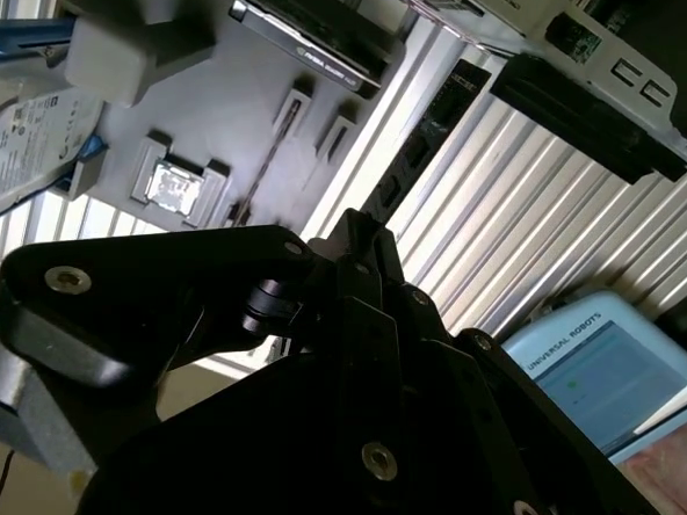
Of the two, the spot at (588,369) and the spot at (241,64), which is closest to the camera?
the spot at (241,64)
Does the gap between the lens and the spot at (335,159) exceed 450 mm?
no
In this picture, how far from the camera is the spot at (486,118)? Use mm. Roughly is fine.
341 mm
